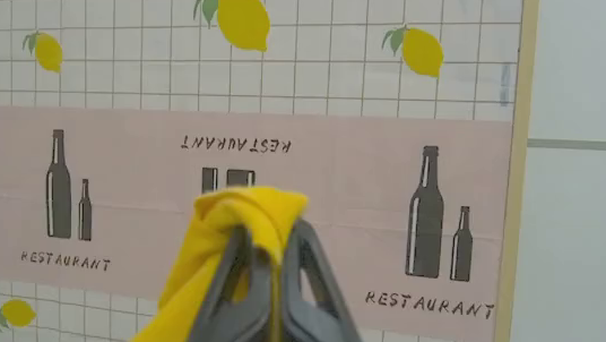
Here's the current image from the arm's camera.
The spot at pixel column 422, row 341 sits 78 centimeters from the camera.
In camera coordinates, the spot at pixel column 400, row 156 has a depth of 77 centimeters.
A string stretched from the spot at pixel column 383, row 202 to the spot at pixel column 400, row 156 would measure 7 centimeters.
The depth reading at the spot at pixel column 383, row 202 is 78 centimeters.
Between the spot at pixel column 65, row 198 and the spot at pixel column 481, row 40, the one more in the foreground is the spot at pixel column 481, row 40.
